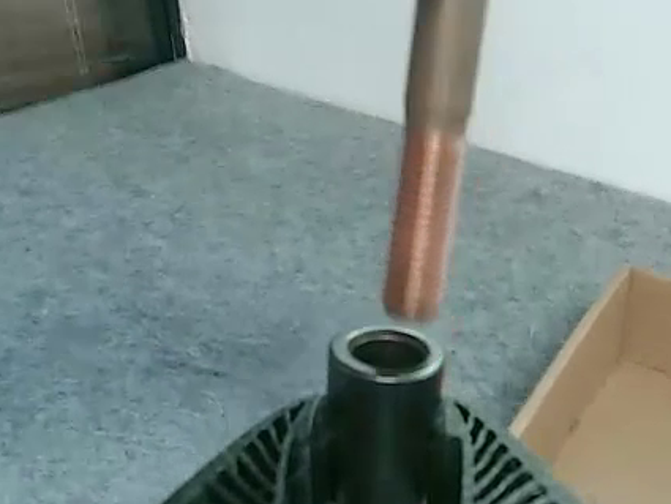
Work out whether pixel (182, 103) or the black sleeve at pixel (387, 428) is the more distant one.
My answer is pixel (182, 103).
